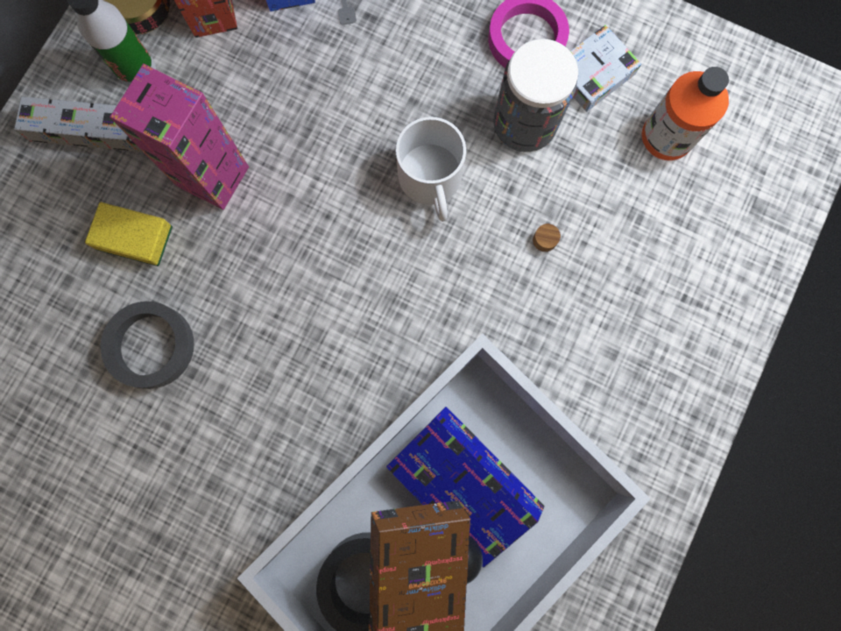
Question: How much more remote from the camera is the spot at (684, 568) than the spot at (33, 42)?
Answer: 0.640 m

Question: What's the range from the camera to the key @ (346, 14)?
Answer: 0.943 m

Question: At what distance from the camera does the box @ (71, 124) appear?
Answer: 0.877 m

